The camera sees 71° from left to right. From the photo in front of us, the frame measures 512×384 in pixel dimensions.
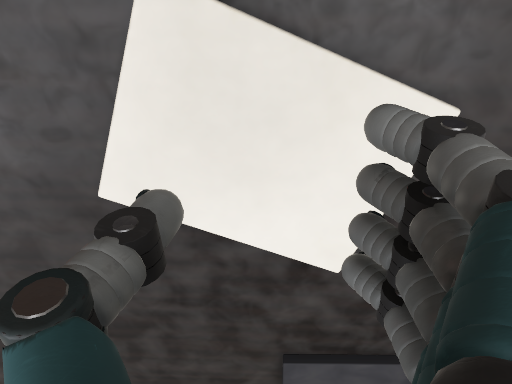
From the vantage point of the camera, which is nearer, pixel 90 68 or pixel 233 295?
pixel 90 68

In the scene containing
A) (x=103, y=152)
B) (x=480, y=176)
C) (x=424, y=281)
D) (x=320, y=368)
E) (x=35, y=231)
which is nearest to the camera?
(x=480, y=176)

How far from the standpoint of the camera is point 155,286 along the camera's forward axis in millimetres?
417

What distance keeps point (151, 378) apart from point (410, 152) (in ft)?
1.80

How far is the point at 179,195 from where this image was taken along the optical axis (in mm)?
335

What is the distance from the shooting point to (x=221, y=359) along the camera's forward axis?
0.50m

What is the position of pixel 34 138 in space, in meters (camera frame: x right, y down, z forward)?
(-0.196, -0.047, 0.315)

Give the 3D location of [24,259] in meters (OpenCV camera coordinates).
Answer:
(-0.258, 0.075, 0.399)

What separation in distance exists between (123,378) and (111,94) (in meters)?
0.26

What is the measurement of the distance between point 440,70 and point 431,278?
0.22 meters

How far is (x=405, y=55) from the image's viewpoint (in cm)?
26.8

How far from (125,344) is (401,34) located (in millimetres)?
482

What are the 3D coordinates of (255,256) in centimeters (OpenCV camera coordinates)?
(-0.1, 7.0, 38.6)

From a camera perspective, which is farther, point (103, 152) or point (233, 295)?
point (233, 295)

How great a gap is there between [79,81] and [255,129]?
14.6cm

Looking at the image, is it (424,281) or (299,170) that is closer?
(424,281)

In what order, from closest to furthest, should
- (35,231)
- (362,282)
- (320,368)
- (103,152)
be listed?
(362,282) < (103,152) < (35,231) < (320,368)

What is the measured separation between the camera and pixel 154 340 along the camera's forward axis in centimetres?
47.6

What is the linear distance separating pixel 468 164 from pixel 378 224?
0.06 meters

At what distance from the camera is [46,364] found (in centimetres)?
7.7

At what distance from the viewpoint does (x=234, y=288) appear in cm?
41.5

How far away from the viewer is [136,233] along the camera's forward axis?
116 millimetres

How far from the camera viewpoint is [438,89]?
281 mm
